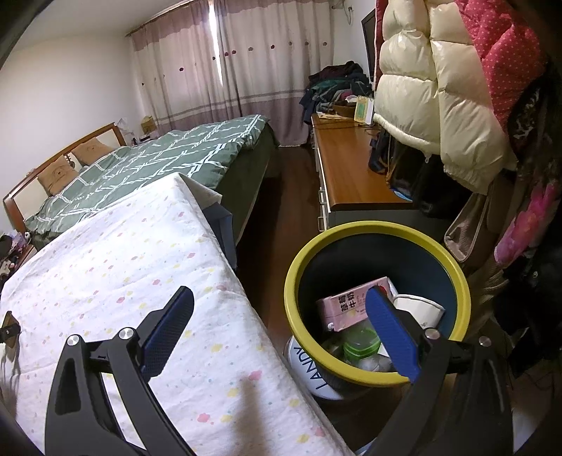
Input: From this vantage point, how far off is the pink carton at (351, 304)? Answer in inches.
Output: It's about 10.9 inches away.
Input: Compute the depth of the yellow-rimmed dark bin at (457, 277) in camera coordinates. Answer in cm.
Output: Estimated at 20.0 centimeters.
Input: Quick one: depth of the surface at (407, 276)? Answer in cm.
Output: It's about 29.9 centimeters away.
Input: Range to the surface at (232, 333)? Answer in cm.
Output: The depth is 15.0 centimeters.
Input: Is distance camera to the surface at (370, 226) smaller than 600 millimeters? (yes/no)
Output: Yes
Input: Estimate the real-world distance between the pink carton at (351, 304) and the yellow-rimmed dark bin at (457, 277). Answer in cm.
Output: Looks like 15.5 centimeters.
